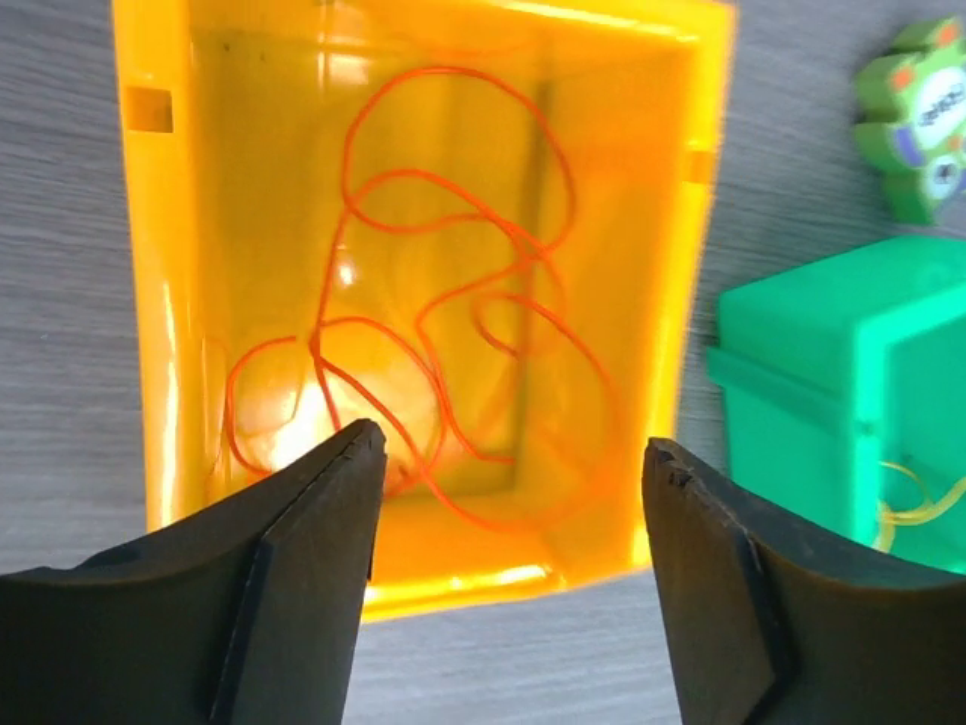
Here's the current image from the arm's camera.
1. Hand placement for shoving the green owl tile at [932, 132] toward the gripper: left or right side of it, from the camera's view?
Right
2. Which of the image's two halves, left or right, should you print if you want the green owl tile at [932, 132] in the print?
Right
